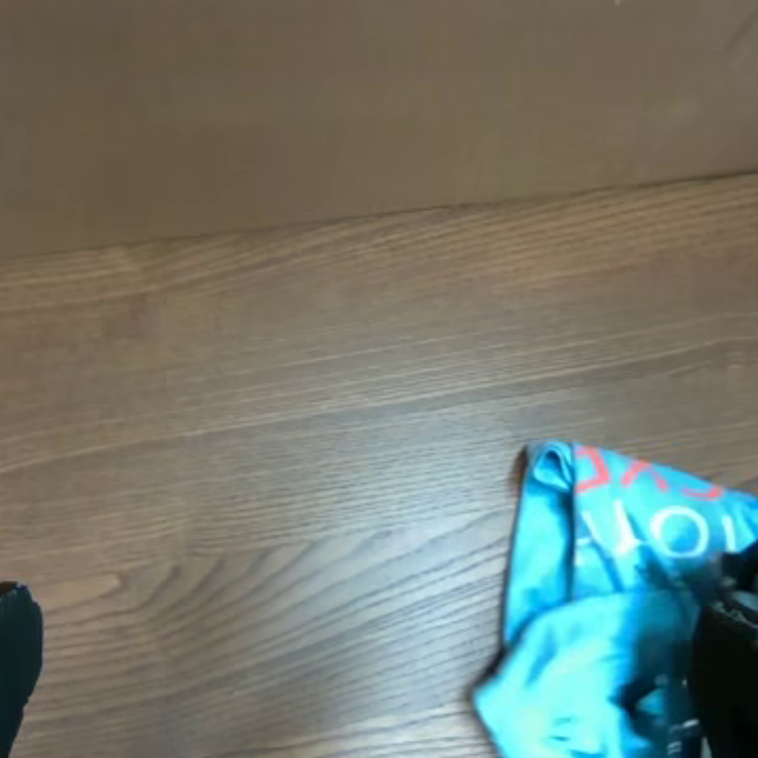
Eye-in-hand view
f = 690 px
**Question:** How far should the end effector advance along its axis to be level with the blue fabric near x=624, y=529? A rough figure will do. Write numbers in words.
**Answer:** thirty-one centimetres

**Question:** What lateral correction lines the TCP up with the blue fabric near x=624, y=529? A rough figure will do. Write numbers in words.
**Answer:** right eighteen centimetres

